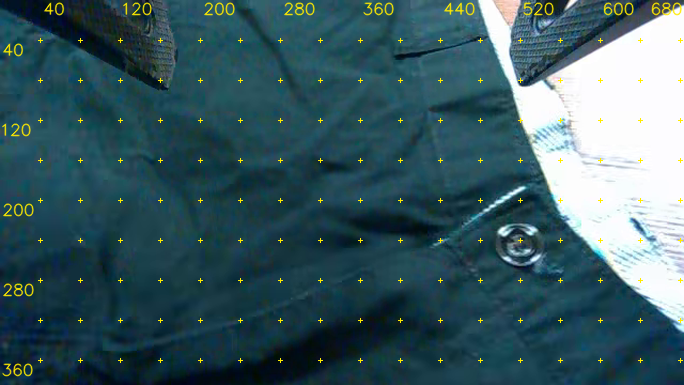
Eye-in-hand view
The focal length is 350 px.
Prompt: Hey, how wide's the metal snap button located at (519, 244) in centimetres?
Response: 1.8

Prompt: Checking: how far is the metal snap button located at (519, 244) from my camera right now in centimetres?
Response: 13.8

